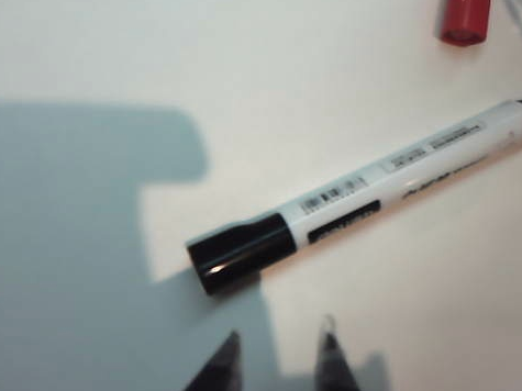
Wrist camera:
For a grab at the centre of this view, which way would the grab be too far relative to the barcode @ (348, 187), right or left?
left
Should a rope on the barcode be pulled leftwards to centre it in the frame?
yes
